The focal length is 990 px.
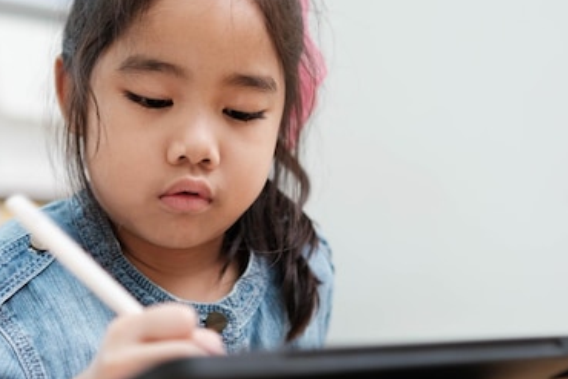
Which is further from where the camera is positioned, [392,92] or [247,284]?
[392,92]

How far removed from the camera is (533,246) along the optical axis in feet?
3.63

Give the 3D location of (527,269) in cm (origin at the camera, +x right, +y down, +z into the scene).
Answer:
(27, 9, 112)

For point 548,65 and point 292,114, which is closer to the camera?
point 292,114

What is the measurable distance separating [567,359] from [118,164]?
344 millimetres

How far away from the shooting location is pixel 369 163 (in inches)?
56.5

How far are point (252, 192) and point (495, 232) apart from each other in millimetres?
555

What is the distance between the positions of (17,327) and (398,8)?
877 millimetres

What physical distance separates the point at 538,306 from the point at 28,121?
101 centimetres

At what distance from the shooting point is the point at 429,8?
129 centimetres

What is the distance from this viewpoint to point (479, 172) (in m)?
1.21

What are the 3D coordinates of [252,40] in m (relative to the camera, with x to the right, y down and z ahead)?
(-0.02, -0.10, 0.69)

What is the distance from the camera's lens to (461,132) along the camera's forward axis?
124 cm

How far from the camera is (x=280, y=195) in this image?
33.7 inches

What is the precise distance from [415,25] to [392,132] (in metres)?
0.15

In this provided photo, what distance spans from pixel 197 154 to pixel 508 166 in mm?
591

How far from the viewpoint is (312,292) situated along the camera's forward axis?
2.73ft

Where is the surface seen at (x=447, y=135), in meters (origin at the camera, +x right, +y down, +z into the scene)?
(0.21, -0.07, 1.27)

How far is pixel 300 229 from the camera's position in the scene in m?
0.85

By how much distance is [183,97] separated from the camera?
0.65 meters

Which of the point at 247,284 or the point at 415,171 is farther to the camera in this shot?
the point at 415,171

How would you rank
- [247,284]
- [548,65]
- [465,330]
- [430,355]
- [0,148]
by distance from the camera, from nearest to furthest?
1. [430,355]
2. [247,284]
3. [548,65]
4. [465,330]
5. [0,148]

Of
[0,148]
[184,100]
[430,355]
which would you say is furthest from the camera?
[0,148]
